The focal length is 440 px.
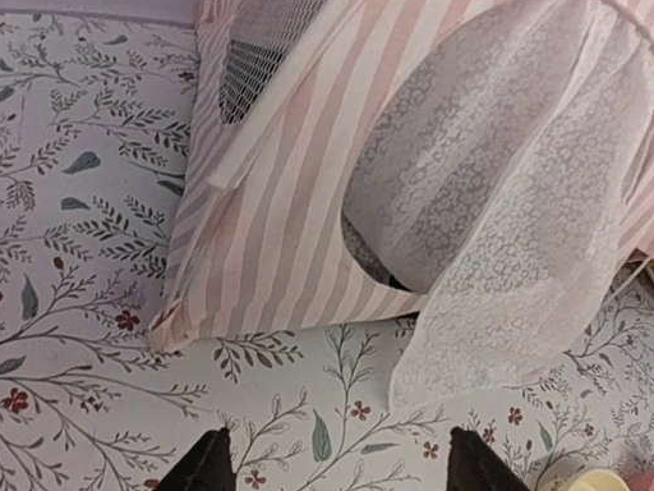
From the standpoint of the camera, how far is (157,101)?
35.7cm

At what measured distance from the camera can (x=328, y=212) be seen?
199mm

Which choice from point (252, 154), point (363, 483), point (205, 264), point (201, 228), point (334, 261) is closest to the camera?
point (252, 154)

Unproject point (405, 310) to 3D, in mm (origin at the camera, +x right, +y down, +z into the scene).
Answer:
(52, 43, 282)

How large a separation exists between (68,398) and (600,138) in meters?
0.350

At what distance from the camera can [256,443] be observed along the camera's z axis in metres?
0.250

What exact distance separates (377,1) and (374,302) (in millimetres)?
178

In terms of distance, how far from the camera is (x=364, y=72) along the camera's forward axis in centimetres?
15.3

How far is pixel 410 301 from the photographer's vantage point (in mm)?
273

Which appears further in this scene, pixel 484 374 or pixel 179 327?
pixel 484 374

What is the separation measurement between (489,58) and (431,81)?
3.3 cm

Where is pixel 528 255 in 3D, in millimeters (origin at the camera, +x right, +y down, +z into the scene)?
(140, 7, 283)

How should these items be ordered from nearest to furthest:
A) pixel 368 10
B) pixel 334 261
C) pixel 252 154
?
pixel 368 10 → pixel 252 154 → pixel 334 261

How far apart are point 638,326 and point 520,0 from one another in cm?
50.1

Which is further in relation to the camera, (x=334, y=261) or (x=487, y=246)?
(x=487, y=246)

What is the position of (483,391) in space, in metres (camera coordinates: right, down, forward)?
(0.128, 0.121, 0.329)

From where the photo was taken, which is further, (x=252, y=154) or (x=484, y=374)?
(x=484, y=374)

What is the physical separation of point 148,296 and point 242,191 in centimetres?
14.1

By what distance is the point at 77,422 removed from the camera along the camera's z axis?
0.214m

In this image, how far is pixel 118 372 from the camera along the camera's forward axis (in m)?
0.239

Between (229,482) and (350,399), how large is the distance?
203mm

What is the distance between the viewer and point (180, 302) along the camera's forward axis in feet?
0.727

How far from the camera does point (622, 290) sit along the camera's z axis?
1.589 feet
